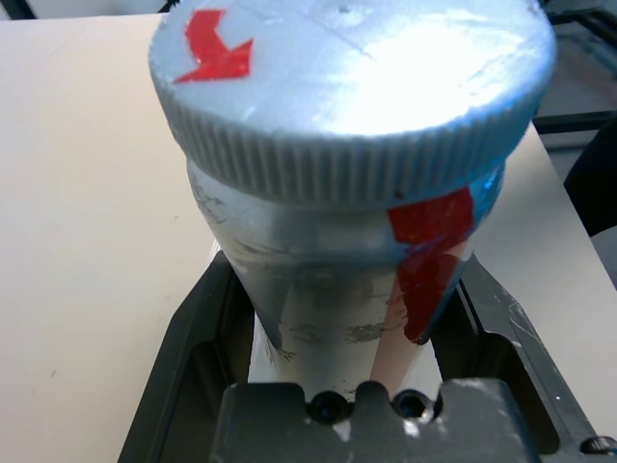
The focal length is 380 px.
The 3D distance between point [231, 308] and point [156, 324] comes to 5.6 inches.
As the crow flies, point [84, 332] to point [470, 360] is 8.0 inches.
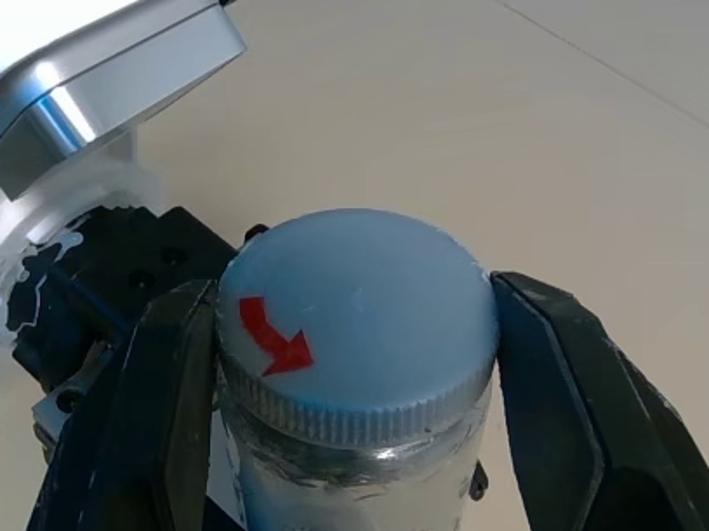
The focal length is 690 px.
The 3D distance between point [39, 6] and point [589, 514] comes to 4.6 inches.
As the crow flies, point [16, 415] to point [179, 184] is 6.4 inches.
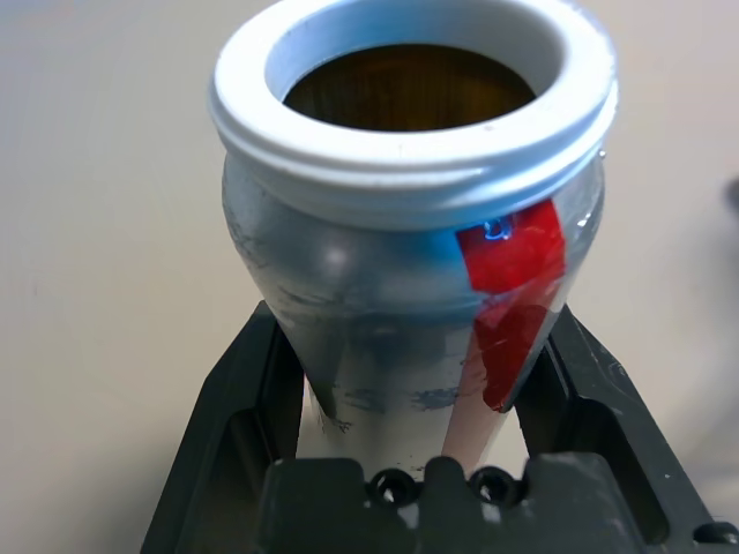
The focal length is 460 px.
The 3D distance between point [326, 308] and point [620, 319] comes to 6.2 inches.
As the crow flies, point [375, 379] to point [364, 242] is 1.1 inches.
